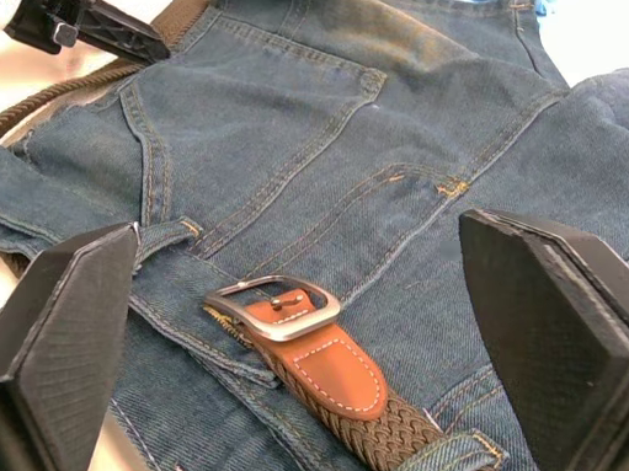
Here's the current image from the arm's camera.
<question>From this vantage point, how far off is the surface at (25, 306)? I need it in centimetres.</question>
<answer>Somewhere near 6.5 centimetres.</answer>
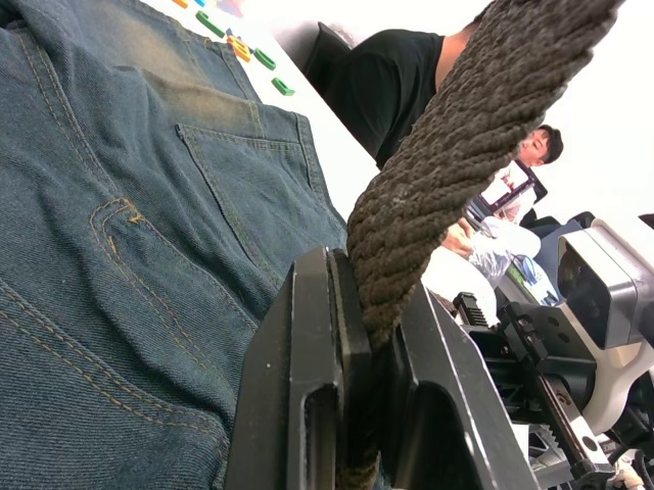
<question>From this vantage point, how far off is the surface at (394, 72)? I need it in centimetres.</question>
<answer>Somewhere near 84.8 centimetres.</answer>
